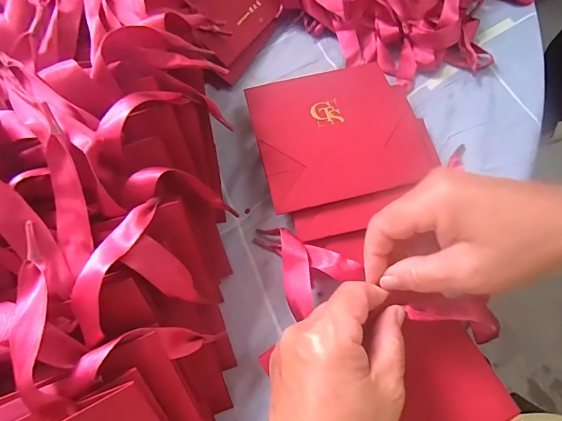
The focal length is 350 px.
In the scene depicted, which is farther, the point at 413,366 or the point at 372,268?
the point at 413,366

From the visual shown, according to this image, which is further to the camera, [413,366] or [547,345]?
[547,345]

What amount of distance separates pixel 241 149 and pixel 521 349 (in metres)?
1.168

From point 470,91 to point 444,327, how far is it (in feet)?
0.837

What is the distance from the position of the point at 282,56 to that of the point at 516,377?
1.213 meters

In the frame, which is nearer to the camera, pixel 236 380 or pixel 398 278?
pixel 398 278

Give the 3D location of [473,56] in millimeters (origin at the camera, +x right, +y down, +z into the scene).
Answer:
(208, -166, 372)

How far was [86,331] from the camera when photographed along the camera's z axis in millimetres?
191

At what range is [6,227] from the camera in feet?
0.625

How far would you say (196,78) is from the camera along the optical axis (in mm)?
262

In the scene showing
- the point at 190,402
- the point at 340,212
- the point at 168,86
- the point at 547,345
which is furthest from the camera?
the point at 547,345

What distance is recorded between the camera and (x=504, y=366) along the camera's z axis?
1.086 meters

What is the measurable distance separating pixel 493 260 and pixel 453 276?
0.022 metres

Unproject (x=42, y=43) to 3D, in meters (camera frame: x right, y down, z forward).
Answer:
(-0.160, -0.112, 0.243)

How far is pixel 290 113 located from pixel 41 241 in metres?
0.217

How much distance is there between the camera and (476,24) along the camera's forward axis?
394 mm

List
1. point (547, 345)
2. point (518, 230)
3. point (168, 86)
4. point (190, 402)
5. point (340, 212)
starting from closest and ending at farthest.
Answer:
1. point (518, 230)
2. point (190, 402)
3. point (168, 86)
4. point (340, 212)
5. point (547, 345)

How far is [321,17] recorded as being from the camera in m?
0.402

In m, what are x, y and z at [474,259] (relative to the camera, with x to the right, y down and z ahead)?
(0.103, 0.026, 0.183)

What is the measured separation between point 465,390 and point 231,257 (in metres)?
0.205

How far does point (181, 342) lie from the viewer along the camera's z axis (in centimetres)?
21.2

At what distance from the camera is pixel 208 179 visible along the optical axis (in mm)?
280

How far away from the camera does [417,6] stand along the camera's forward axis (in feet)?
1.203
